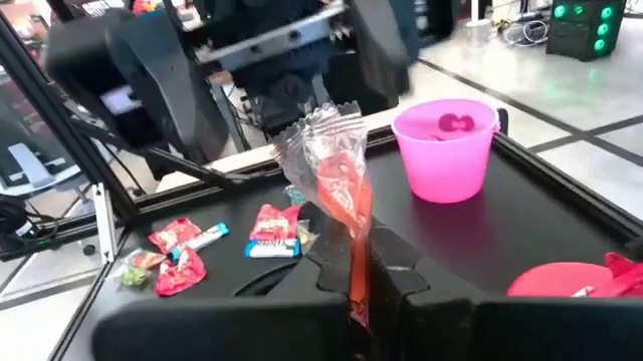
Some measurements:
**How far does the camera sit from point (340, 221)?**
0.096 m.

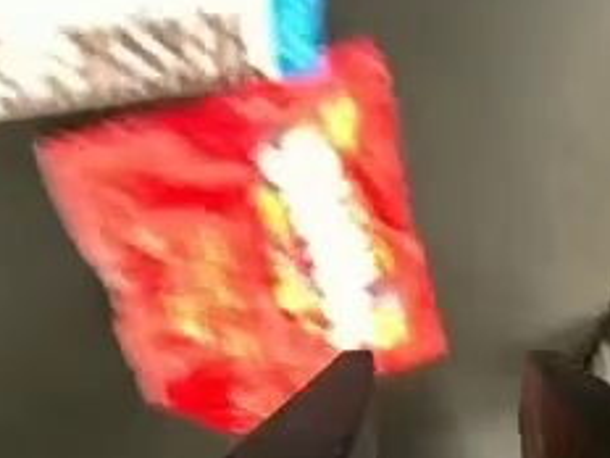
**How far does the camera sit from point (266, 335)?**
0.200 m.

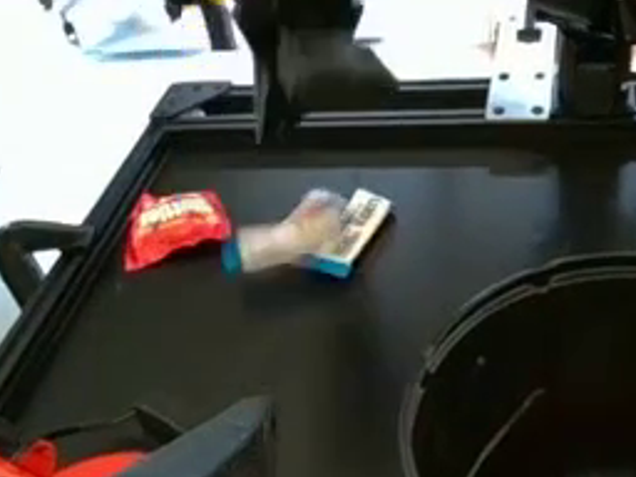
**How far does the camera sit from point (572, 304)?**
0.334 m.

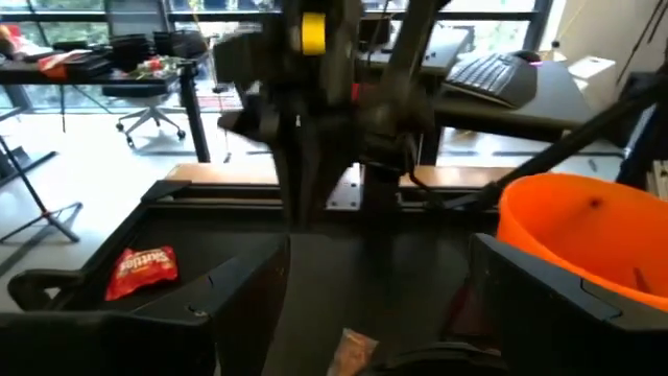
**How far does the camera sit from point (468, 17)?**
2.935 m.

